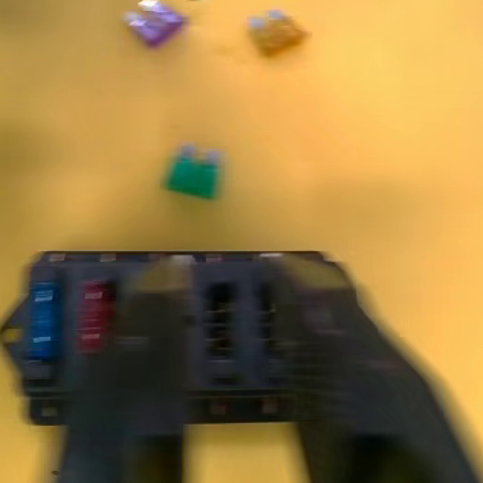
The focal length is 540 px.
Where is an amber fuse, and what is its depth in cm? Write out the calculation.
Pixel: (272, 37)
Opposite edges: (252, 41), (294, 21)
Apparent span = sqrt((294 - 252)^2 + (41 - 21)^2) = 47 px
Real span ≈ 1.8 cm
Depth = focal length * real span / apparent span = 540 * 1.8 / 47 = 20.7 cm
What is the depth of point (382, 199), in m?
0.19
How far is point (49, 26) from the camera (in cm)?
20.3
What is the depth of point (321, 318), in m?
0.07
